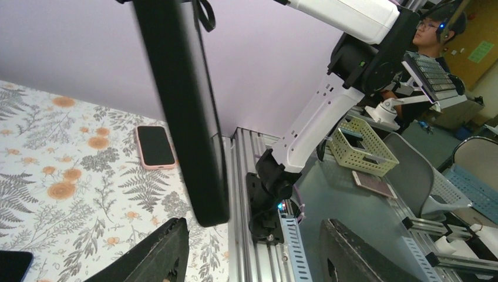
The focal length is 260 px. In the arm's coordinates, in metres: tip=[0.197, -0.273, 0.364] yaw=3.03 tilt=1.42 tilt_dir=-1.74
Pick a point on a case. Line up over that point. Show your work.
Case: pixel (188, 117)
Going straight down, the gripper lands: below the image
Offset right in the image ≈ -0.033 m
Offset up in the image ≈ 0.002 m
Image right, in the arm's axes = (cos(yaw), sin(yaw)) = (cos(3.03), sin(3.03)) = (-0.994, 0.111)
Image up, in the arm's axes = (-sin(yaw), cos(yaw)) = (-0.111, -0.994)
Move = offset right · image right + offset up · image up = -0.033 · (-0.994, 0.111) + 0.002 · (-0.111, -0.994) = (0.033, -0.006) m
Goal = tip + move = (0.197, -0.273) + (0.033, -0.006) = (0.230, -0.279) m
Length of the move = √(0.033² + (-0.006)²) = 0.034 m
Already lined up (within 0.02 m)? 0.034 ≥ 0.02, so no
